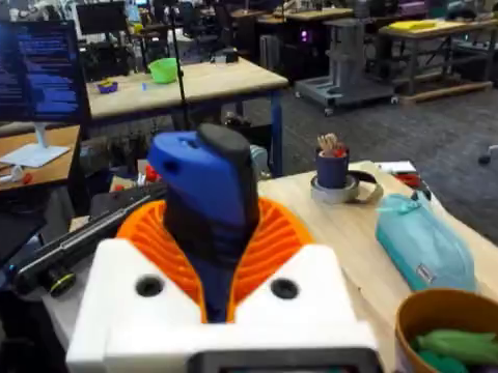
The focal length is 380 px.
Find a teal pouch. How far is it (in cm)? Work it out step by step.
Pixel: (426, 250)
Endpoints: (397, 266), (451, 229)
Span in the image = √((451 − 397)² + (266 − 229)²) = 65 px
True span ≈ 9.9 cm
Depth = focal length × true span / span in the image = 380 × 9.9 / 65 = 57.9 cm
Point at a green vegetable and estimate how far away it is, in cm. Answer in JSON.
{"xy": [473, 347], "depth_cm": 43.4}
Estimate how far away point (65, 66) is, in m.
1.158
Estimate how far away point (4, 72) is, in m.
1.186
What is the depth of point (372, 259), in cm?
66.3
